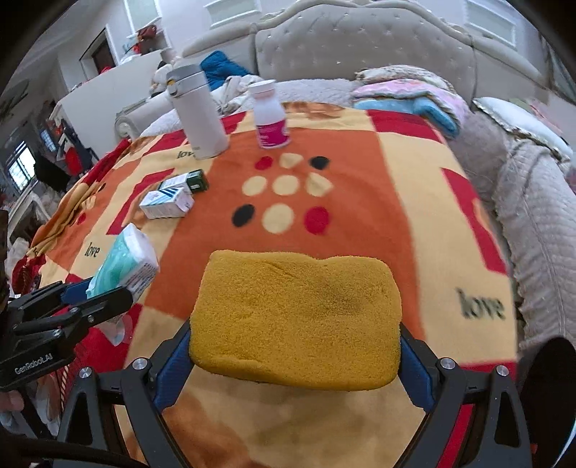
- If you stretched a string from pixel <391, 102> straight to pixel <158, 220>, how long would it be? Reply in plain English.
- I get 877 mm.
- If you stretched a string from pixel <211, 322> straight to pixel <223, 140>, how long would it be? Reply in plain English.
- I get 339 mm.
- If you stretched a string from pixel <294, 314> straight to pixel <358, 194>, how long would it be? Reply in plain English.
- I get 171 mm.
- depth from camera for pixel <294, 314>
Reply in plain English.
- It's 93 mm away.
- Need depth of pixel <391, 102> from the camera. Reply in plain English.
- Maybe 642 mm.
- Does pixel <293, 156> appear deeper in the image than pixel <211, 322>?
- yes
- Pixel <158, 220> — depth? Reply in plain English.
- Pixel <158, 220> sits about 261 mm away.
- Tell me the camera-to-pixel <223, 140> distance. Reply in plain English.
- Looks like 332 mm.
